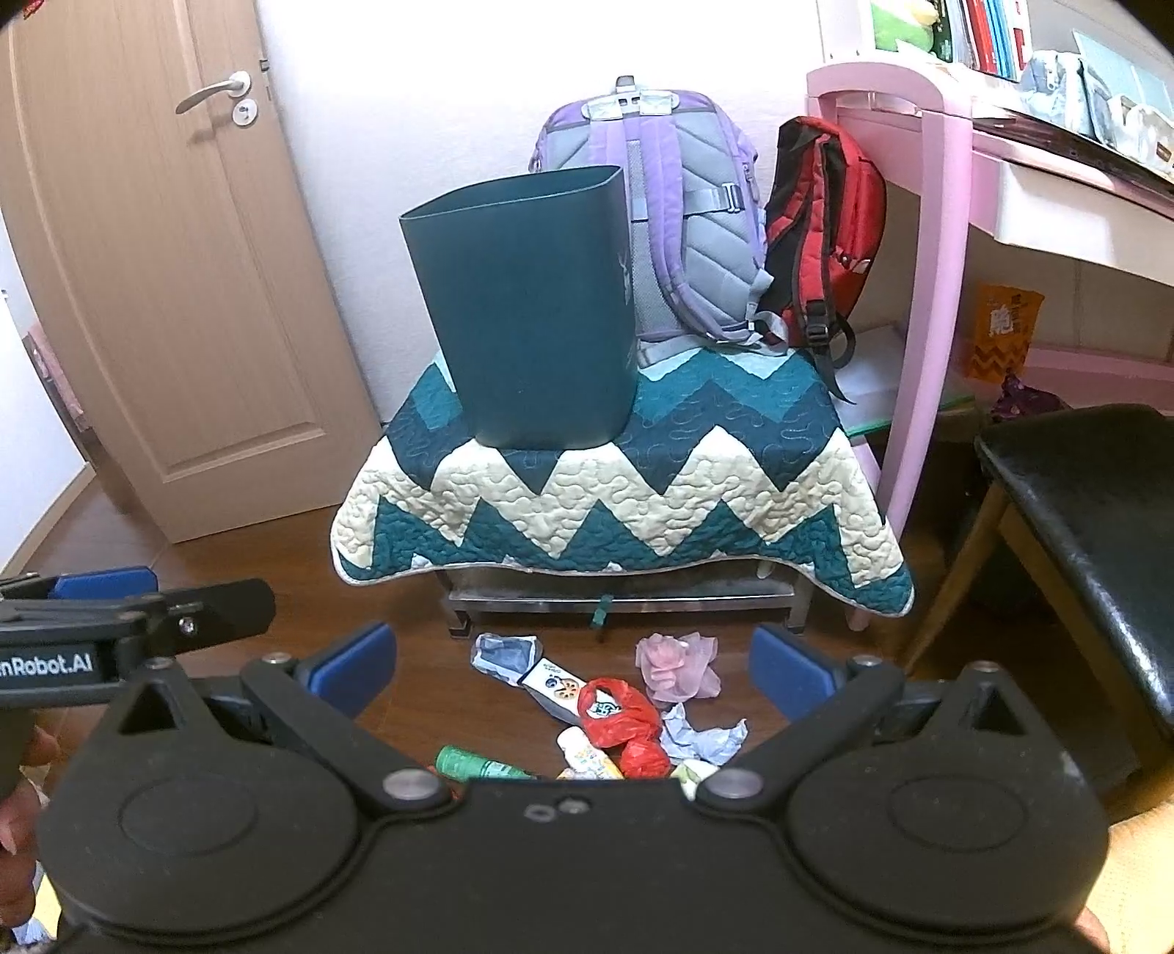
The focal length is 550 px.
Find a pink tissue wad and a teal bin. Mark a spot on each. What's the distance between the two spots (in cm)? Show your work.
Pink tissue wad: at (674, 667), depth ~ 73.8 cm
Teal bin: at (523, 263), depth ~ 47.5 cm
Difference in the image plane ~ 49.3 cm
Depth difference = 73.8 - 47.5 = 26.3 cm
Straight-line distance = sqrt(difference in the image plane**2 + depth difference**2) = sqrt(49.3**2 + 26.3**2) = 55.9 cm
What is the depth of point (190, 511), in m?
1.199
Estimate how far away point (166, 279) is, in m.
0.822
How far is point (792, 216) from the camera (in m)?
0.720
